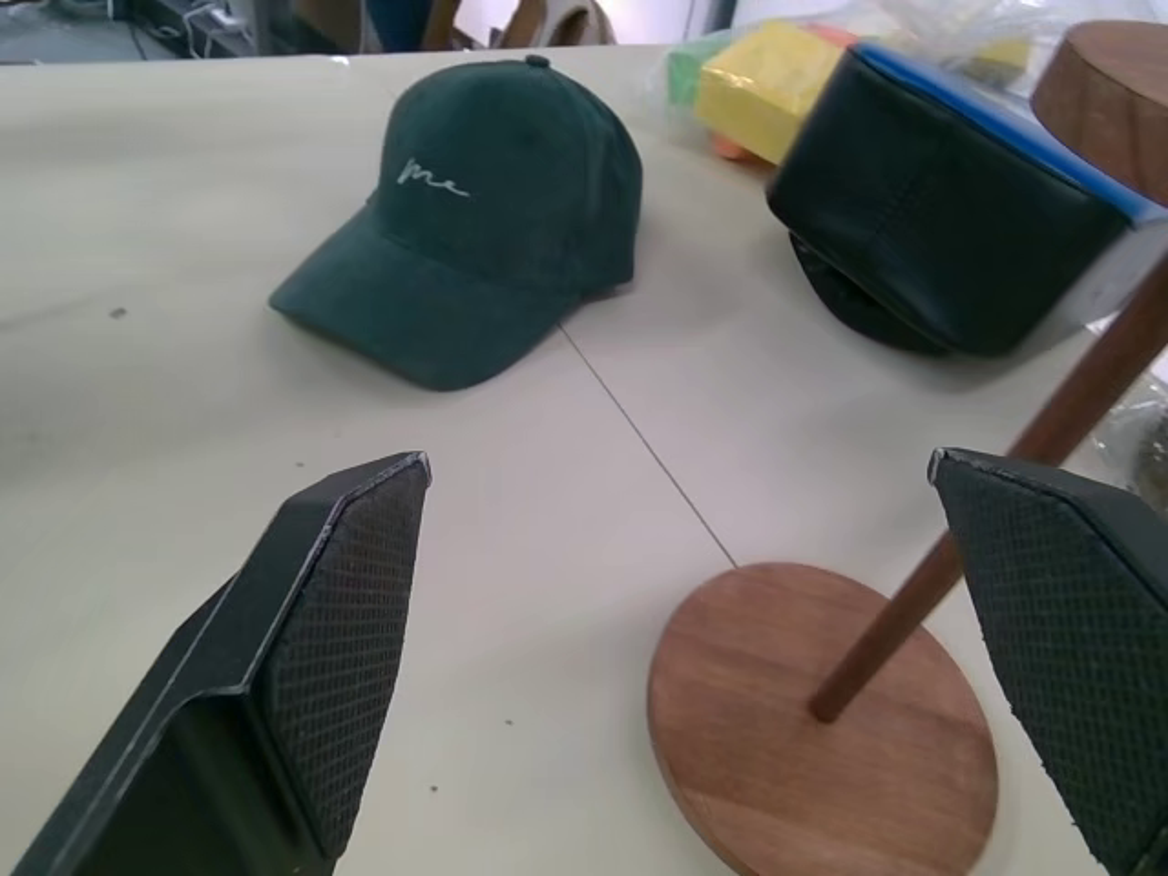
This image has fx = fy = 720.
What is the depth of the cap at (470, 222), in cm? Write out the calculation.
True span ≈ 15.3 cm
Opposite edges: (379, 164), (590, 300)
Span in pixels = √((590 - 379)² + (300 - 164)²) = 251 px
Depth = focal length · true span / span in pixels = 720 · 15.3 / 251 = 43.9 cm
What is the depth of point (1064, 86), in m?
0.14
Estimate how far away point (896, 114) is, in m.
0.41
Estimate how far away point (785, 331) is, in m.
0.50
